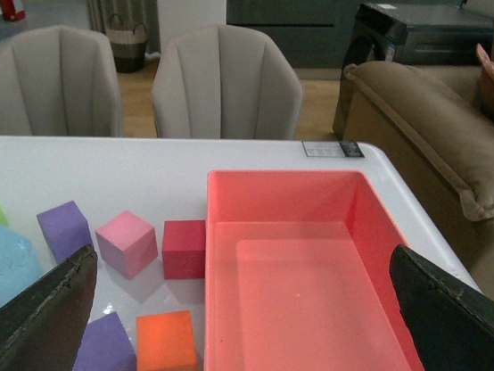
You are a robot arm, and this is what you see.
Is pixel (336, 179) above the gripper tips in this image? Yes.
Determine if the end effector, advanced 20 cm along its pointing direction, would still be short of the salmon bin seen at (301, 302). Yes.
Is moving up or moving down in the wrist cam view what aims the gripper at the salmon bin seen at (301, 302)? down
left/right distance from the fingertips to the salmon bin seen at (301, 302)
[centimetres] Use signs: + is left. -11.2
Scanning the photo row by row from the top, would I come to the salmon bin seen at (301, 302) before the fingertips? No.
